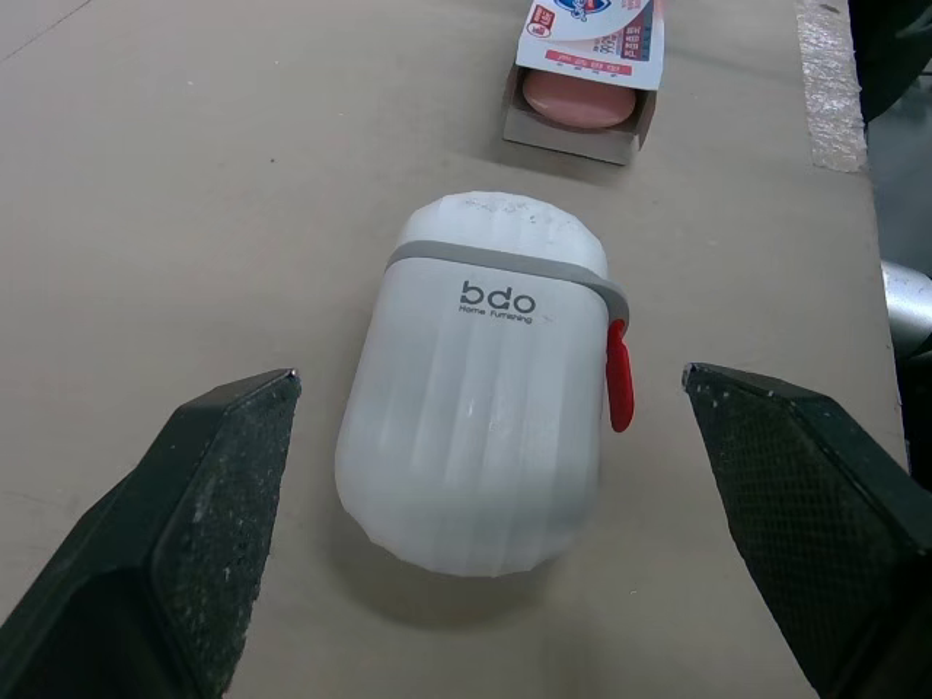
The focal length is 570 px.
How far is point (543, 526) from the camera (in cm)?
12.1
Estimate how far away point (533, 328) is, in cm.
13.9
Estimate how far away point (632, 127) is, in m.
0.232
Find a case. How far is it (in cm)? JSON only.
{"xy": [476, 436], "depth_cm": 12.5}
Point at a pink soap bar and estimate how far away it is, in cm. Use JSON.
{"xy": [583, 101], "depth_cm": 22.8}
